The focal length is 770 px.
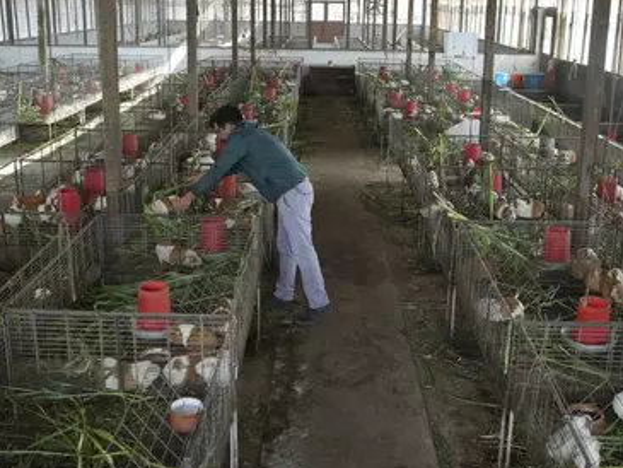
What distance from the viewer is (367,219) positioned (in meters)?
11.6

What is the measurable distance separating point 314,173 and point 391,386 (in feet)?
27.2

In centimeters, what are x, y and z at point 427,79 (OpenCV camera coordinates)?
(293, -390, 1917)

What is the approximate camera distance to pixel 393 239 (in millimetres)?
10595

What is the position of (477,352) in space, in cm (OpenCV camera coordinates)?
(156, 111, 726)

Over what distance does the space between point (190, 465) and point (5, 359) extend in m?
1.75

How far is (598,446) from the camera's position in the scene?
12.7ft

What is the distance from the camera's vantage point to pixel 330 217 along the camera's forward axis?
11.7 meters

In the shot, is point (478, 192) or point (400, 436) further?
point (478, 192)

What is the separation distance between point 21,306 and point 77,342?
1.78ft

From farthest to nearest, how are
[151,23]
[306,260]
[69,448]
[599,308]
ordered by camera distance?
1. [151,23]
2. [306,260]
3. [599,308]
4. [69,448]

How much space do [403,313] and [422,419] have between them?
215cm

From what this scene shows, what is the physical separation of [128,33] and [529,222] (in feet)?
113

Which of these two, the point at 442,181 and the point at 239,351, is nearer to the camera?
the point at 239,351

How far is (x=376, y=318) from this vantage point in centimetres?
800

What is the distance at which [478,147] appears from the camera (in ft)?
34.9

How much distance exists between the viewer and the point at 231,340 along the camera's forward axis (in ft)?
15.1

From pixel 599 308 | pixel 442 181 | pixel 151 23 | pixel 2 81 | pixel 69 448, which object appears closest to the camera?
pixel 69 448

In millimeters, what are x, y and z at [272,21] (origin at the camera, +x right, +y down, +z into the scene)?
(-1282, -6955, 24897)

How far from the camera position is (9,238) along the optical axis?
23.7ft

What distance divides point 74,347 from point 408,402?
2.79 metres

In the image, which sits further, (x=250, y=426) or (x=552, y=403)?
(x=250, y=426)

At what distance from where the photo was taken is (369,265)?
9610mm
